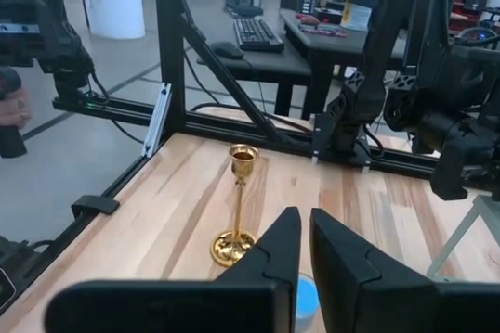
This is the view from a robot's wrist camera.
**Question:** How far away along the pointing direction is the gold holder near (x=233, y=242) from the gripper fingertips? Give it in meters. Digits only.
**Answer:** 0.247

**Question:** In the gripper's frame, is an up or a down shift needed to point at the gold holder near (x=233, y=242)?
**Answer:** down

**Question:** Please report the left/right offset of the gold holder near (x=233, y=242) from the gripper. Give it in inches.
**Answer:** left 2.8

